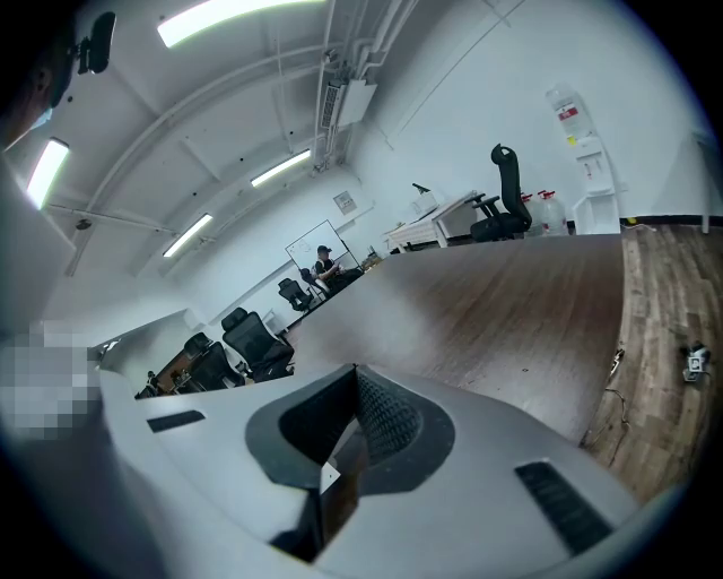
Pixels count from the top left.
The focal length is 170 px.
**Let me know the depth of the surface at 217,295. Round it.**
Around 359 cm.

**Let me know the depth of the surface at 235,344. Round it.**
Around 169 cm.

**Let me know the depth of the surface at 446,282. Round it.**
Around 48 cm.

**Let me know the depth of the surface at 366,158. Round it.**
Around 329 cm.

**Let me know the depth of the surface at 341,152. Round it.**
Around 364 cm.

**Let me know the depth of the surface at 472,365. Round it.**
Around 22 cm.

